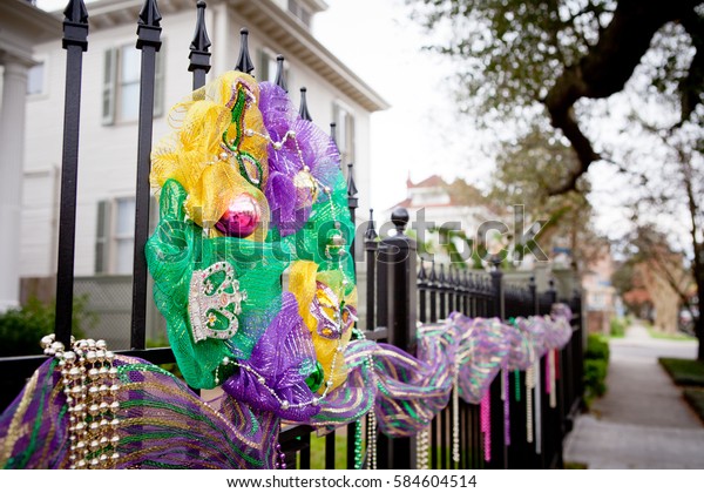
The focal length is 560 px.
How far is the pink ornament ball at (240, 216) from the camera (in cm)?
105.7
